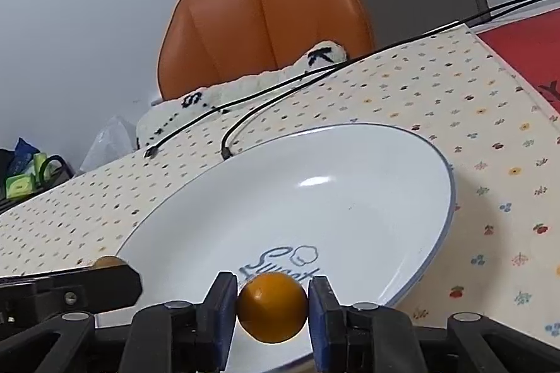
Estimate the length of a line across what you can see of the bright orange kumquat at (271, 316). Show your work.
True span ≈ 2.0 cm
Edge pixels: (271, 272), (271, 344)
Span in pixels = 344 - 272 = 72 px
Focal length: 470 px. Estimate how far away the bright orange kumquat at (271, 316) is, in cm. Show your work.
Depth = focal length * true span / span in pixels = 470 * 2.0 / 72 = 13.1 cm
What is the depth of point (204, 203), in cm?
32.6
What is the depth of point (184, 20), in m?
0.946
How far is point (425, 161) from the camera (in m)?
0.245
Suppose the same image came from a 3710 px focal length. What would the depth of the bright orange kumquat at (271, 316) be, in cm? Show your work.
Depth = focal length * true span / span in pixels = 3710 * 2.0 / 72 = 103.1 cm
